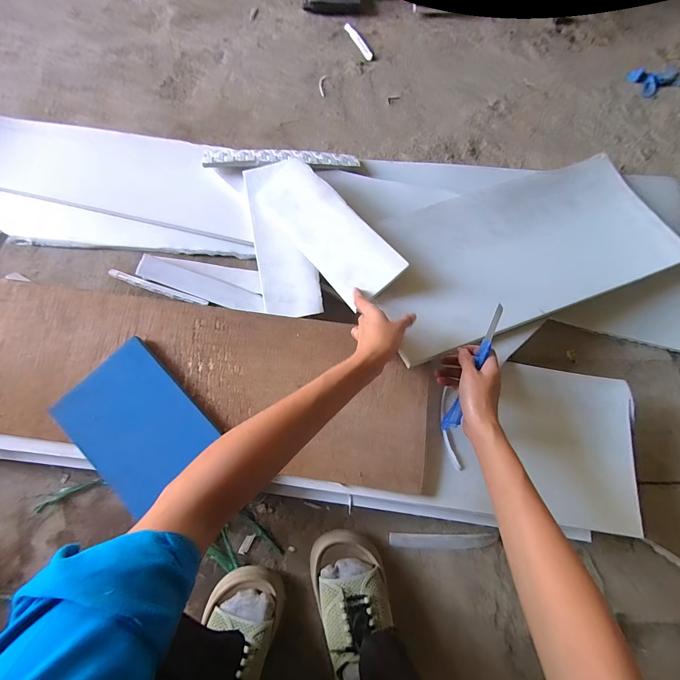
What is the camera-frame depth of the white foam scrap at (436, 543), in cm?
50.8
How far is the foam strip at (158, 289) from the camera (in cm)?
58.1
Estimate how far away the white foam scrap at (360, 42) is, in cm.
73.0
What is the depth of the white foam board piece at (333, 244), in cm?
52.4
